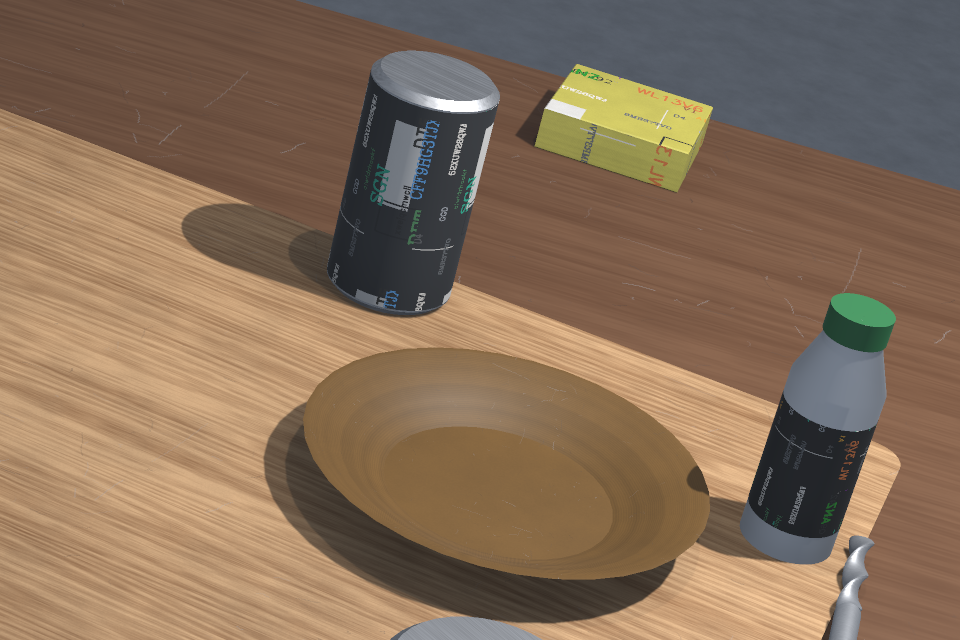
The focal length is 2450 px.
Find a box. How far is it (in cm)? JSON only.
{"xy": [624, 127], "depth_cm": 147.3}
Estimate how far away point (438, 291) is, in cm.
125.6
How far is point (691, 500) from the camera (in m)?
1.119
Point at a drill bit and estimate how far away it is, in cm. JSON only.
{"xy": [849, 592], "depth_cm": 110.2}
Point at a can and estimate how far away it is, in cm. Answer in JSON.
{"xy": [412, 181], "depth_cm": 121.5}
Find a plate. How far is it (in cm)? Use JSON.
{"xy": [506, 463], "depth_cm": 114.3}
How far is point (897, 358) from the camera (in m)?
1.345
